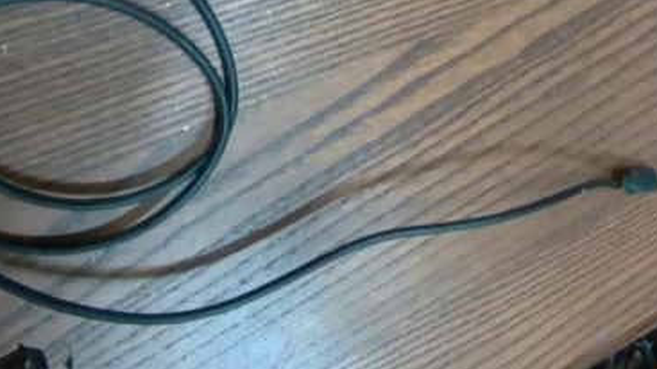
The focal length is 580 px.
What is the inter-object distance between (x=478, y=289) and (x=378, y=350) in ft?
0.18

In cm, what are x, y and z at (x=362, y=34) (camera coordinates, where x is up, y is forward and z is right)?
(5.5, 21.3, 1.3)

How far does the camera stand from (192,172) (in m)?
0.21

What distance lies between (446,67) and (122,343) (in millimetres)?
163

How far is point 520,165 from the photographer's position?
25.8 cm

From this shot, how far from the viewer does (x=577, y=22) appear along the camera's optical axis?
244mm

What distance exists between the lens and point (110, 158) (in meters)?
0.20

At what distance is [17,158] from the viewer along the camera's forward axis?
186 millimetres

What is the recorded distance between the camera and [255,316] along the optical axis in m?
0.23

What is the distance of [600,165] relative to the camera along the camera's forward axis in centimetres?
27.4

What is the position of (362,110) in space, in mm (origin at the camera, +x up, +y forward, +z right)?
(29, 223, 13)

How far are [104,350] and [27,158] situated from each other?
0.252 feet

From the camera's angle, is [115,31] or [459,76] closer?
[115,31]

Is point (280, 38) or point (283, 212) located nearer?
point (280, 38)

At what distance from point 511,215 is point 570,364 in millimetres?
107

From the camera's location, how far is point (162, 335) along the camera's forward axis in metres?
0.22

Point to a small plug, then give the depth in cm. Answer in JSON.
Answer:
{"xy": [638, 180], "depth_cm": 27.6}
